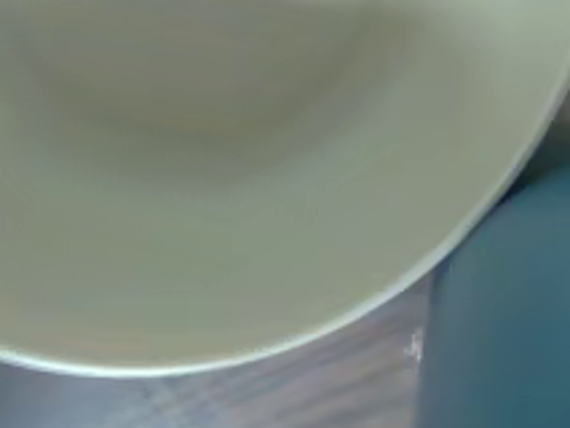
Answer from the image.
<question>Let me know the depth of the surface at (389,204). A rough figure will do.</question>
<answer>approximately 18cm</answer>
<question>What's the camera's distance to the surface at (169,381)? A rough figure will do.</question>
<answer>approximately 26cm</answer>
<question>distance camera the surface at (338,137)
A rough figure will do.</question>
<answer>approximately 21cm</answer>
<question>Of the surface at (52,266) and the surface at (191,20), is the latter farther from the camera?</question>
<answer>yes</answer>
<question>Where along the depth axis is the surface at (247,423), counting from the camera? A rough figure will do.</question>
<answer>approximately 27cm</answer>
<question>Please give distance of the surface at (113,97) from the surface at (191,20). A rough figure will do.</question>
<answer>approximately 3cm</answer>
